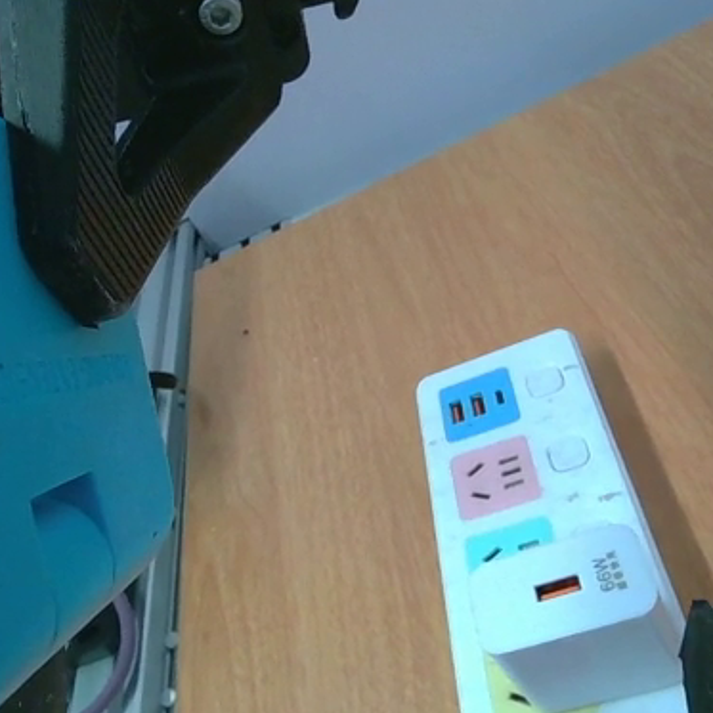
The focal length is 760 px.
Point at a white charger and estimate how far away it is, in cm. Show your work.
Pixel: (574, 618)
Edges: (490, 654), (660, 596)
Size in the image = sqrt((660 - 490)^2 + (654 - 596)^2) = 180 px
Real size: about 4.7 cm
Depth = focal length * real size / size in the image = 760 * 4.7 / 180 = 19.8 cm
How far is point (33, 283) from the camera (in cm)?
7.8
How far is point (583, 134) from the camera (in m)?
0.502
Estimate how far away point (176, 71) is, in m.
0.125
